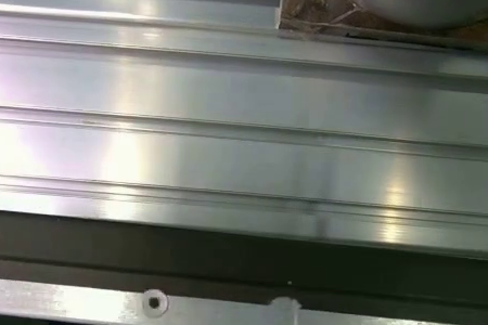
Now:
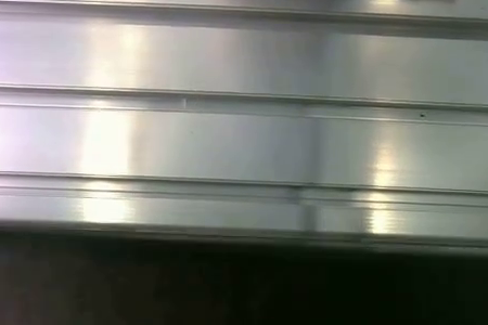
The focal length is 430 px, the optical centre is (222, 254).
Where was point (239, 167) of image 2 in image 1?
[363, 192]
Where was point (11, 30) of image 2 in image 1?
[189, 75]
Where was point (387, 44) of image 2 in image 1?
[485, 100]
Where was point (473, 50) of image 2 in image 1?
out of view
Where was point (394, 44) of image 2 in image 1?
out of view
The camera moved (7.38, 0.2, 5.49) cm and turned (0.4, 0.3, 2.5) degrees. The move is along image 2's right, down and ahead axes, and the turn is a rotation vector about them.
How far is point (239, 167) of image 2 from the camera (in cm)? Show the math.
Same point in image 1: (363, 192)
Lens distortion: small
With the camera's turn undone = (363, 192) rotated by (-0.4, -0.3, -2.5) degrees = (358, 189)
Shift in x = 358 - 239 = 119 px
Pixels from centre = 358 - 222 = 136 px
Depth = (focal length * move right - pixels from centre * move ahead) / shift = (430 * 7.38 - 136 * 5.49) / 119 = (3173.4 - 746.64) / 119 = 2426.76 / 119 = 20.4 cm
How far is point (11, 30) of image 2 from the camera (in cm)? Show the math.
Same point in image 1: (189, 75)
Lens distortion: small
With the camera's turn undone = (189, 75) rotated by (-0.4, -0.3, -2.5) degrees = (179, 80)
Shift in x = 179 - 11 = 168 px
Pixels from centre = 179 - 222 = -43 px
Depth = (focal length * move right - pixels from centre * move ahead) / shift = (430 * 7.38 - (-43) * 5.49) / 168 = (3173.4 - (-236.07)) / 168 = 3409.47 / 168 = 20.3 cm
